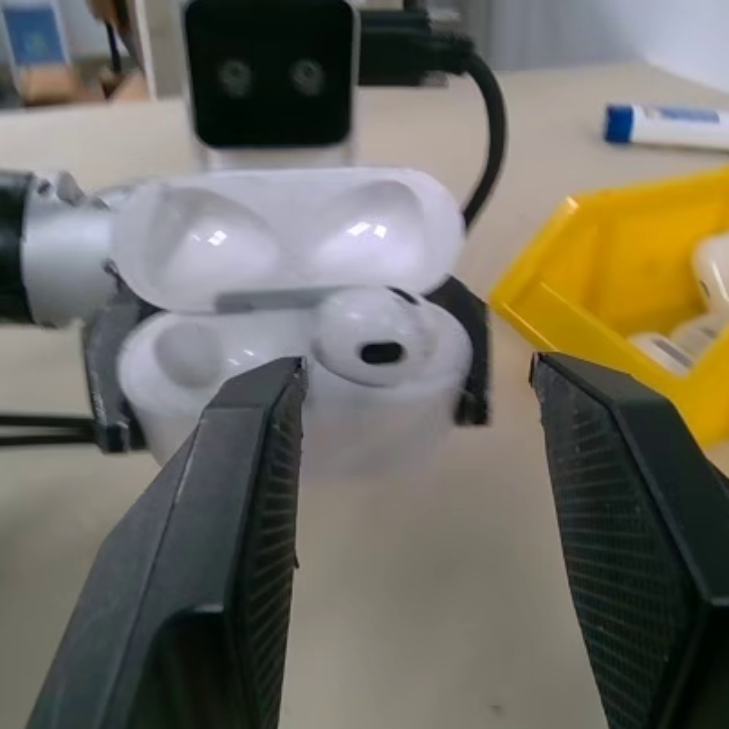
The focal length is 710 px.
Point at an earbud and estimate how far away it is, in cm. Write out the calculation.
Location: (372, 331)
Edge pixels: (314, 332), (436, 341)
Size in pixels = √((436 − 314)² + (341 − 332)²) = 122 px
True size ≈ 2.1 cm
Depth = focal length × true size ÷ size in pixels = 710 × 2.1 ÷ 122 = 12.2 cm
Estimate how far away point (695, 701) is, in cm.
6.1
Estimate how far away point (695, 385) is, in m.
0.265
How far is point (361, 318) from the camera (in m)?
0.118
